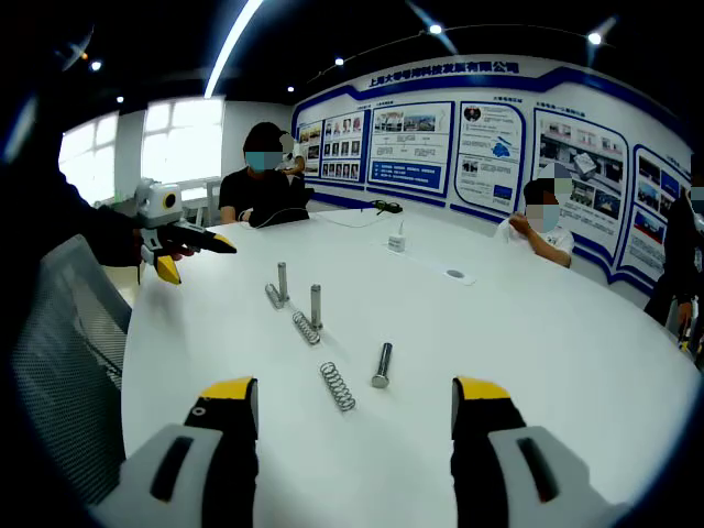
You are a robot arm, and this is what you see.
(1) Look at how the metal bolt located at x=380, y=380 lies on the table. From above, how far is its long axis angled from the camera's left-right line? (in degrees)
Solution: 72
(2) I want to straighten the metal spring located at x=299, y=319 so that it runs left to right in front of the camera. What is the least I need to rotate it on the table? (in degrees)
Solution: 55
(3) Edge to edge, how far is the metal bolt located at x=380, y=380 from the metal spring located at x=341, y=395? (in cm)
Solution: 2.5
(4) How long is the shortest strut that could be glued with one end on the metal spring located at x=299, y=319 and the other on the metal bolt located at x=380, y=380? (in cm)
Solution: 7.2
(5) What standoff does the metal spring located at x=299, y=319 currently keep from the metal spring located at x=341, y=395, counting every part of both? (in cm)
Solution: 3.9
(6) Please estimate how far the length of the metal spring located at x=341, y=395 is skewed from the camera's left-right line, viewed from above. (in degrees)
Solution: 65
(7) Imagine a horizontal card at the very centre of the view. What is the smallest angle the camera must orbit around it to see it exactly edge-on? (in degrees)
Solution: 23
